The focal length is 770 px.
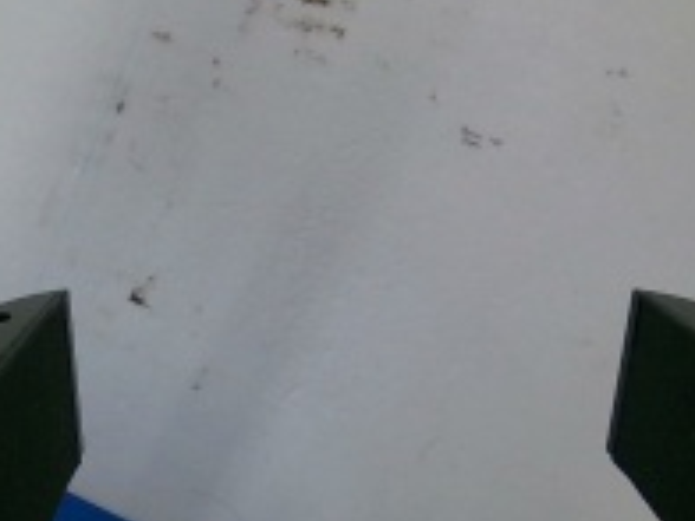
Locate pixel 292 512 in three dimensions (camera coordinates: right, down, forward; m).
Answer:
(-0.023, 0.103, 0.307)

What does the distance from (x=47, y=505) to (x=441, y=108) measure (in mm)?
245

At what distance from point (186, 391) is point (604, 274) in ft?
0.561

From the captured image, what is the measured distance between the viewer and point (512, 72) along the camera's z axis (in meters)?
0.306

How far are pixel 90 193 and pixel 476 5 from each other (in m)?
0.167

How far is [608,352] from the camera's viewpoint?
1.008ft

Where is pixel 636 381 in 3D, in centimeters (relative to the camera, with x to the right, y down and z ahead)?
(3.9, 1.7, 10.7)

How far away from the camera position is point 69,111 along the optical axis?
30.6 centimetres

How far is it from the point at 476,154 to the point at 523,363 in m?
0.083

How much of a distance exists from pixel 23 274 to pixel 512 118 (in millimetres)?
204

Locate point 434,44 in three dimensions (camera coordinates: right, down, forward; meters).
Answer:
(0.032, -0.082, 0.306)

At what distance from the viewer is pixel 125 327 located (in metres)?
0.306

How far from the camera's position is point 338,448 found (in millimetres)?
307

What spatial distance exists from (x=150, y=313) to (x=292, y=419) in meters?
0.072

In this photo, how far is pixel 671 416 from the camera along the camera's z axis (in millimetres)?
97

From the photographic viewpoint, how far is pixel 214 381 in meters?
0.307

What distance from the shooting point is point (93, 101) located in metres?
0.306

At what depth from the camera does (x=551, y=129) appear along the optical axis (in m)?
0.306
